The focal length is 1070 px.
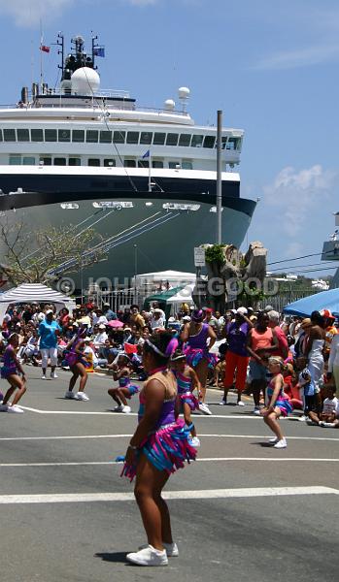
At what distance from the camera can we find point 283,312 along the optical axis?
882 inches

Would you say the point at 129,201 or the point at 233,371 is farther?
the point at 129,201

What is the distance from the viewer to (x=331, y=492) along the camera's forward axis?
942cm

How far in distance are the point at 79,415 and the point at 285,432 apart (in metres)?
3.06

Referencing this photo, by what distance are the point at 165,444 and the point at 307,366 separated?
8.95 m

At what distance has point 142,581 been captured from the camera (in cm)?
629

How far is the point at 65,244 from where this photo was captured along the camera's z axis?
150 feet

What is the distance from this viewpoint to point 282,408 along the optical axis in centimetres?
1256

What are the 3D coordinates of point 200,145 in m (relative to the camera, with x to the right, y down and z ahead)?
(1.51, -7.11, 52.00)

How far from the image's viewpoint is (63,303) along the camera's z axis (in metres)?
34.3

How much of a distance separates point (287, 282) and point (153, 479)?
89.0 ft

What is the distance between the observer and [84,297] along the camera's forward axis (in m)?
43.2

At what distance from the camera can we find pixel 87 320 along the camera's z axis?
93.8ft

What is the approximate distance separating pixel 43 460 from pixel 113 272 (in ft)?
124

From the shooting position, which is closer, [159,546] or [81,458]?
[159,546]

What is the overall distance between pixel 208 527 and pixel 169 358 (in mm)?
1662

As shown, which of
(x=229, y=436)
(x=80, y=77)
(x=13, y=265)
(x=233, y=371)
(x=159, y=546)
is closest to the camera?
(x=159, y=546)

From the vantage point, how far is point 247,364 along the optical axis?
17.5 meters

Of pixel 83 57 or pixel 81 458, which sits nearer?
pixel 81 458

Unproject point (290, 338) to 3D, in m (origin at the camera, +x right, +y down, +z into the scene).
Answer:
(2.29, 0.89, 20.20)

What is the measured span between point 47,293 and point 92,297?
5.70 m

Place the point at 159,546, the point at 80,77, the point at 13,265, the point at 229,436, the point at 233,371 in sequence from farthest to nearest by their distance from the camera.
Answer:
the point at 80,77
the point at 13,265
the point at 233,371
the point at 229,436
the point at 159,546

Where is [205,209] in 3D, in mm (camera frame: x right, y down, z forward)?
(1633, -3729, 48594)
